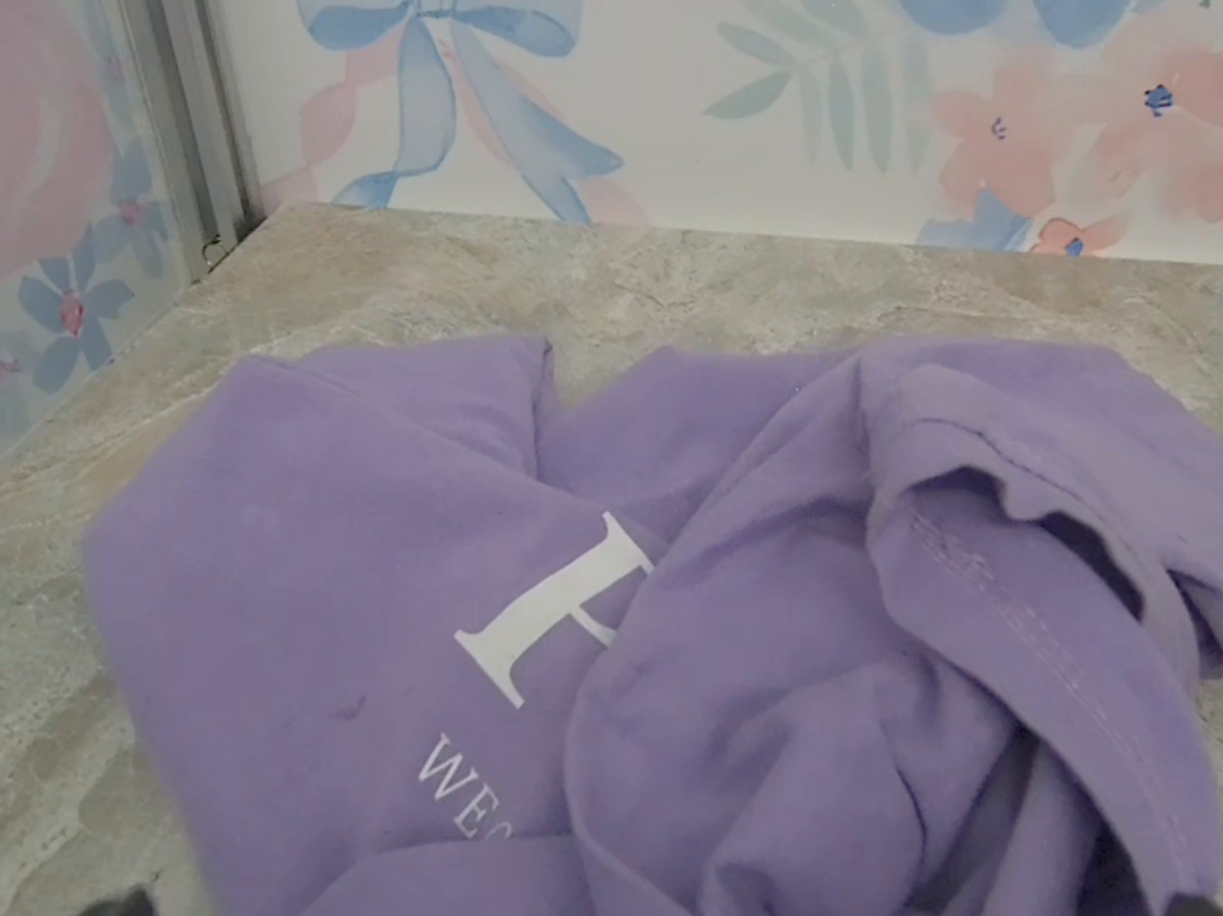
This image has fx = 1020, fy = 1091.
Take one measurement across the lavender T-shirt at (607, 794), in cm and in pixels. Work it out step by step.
Real size ~ 21.3 cm
Opposite edges: (169, 794), (1217, 794)
Size in the image = 1217 - 169 = 1048 px
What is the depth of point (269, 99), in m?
0.516
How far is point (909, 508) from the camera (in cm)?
19.8
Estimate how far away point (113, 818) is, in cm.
23.5
